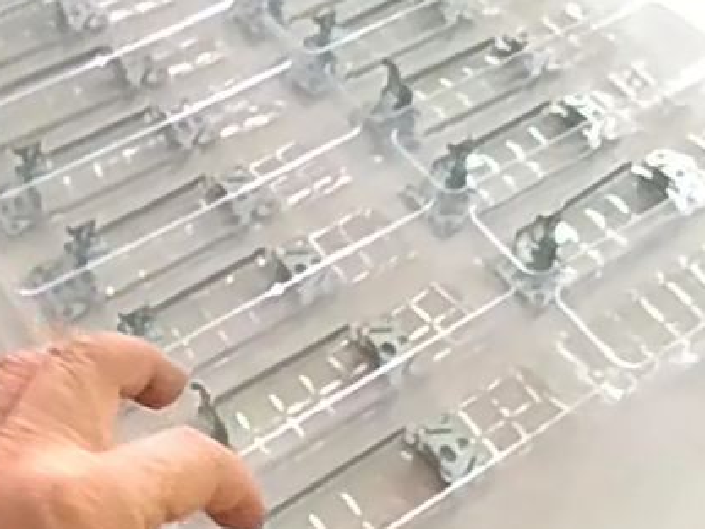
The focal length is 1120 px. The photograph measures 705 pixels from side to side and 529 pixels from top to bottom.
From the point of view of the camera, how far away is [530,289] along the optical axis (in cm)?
45.7

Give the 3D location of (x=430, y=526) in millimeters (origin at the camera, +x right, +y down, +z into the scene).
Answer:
(28, 94, 403)

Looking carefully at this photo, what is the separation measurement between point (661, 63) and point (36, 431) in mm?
366

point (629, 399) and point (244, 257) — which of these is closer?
point (629, 399)

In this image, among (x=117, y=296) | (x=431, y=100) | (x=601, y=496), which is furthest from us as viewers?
(x=431, y=100)

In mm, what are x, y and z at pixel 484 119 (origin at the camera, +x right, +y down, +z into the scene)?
(61, -68, 522)

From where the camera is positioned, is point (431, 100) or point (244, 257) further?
point (431, 100)

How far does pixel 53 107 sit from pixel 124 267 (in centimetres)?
10.5

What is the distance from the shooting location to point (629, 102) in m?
0.528

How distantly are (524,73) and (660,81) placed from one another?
65mm

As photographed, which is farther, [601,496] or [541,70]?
[541,70]

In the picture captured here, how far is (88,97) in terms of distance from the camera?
0.527m

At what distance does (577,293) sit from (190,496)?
0.219 metres

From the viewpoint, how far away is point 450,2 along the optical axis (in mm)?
566

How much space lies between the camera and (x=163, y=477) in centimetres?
29.6

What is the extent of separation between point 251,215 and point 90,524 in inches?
9.06

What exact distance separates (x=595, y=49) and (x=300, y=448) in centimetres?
26.0

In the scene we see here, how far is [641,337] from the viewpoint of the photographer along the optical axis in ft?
1.463

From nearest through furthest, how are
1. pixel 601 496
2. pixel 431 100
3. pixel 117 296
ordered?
1. pixel 601 496
2. pixel 117 296
3. pixel 431 100

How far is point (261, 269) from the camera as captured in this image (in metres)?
0.470

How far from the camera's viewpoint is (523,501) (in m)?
0.409

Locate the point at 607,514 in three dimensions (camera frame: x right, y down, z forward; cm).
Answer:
(9.2, 9.0, 40.5)

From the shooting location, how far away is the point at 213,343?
1.455ft
